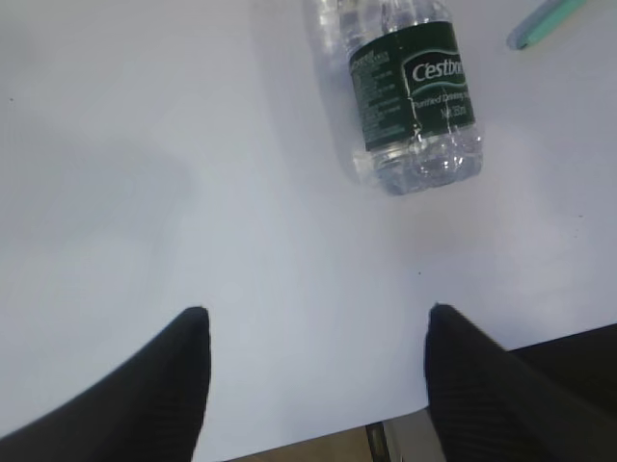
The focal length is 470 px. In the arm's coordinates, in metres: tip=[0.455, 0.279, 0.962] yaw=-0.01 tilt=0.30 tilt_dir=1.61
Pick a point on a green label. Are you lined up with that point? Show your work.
Green label: pixel (410, 82)
Where the gripper would land: (317, 245)
Gap right in the image ≈ 0.046 m
Gap up in the image ≈ 0.091 m
Image right, in the arm's axes = (cos(yaw), sin(yaw)) = (cos(-0.01), sin(-0.01)) = (1.000, -0.010)
Image up, in the arm's axes = (-sin(yaw), cos(yaw)) = (0.010, 1.000)
Move = gap right * image right + gap up * image up = 0.046 * (1.000, -0.010) + 0.091 * (0.010, 1.000) = (0.047, 0.091) m
Target = tip + move = (0.455, 0.279) + (0.047, 0.091) = (0.502, 0.370) m
Distance to move = sqrt(0.047^2 + 0.091^2) = 0.102 m
Lined up (within 0.02 m)? 0.102 >= 0.02, so no
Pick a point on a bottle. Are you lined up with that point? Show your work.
Bottle: pixel (422, 140)
Where the gripper would land: (317, 245)
Gap right in the image ≈ 0.053 m
Gap up in the image ≈ 0.063 m
Image right, in the arm's axes = (cos(yaw), sin(yaw)) = (cos(-0.01), sin(-0.01)) = (1.000, -0.010)
Image up, in the arm's axes = (-sin(yaw), cos(yaw)) = (0.010, 1.000)
Move = gap right * image right + gap up * image up = 0.053 * (1.000, -0.010) + 0.063 * (0.010, 1.000) = (0.054, 0.062) m
Target = tip + move = (0.455, 0.279) + (0.054, 0.062) = (0.509, 0.341) m
Distance to move = sqrt(0.054^2 + 0.062^2) = 0.082 m
Lined up (within 0.02 m)? 0.082 >= 0.02, so no
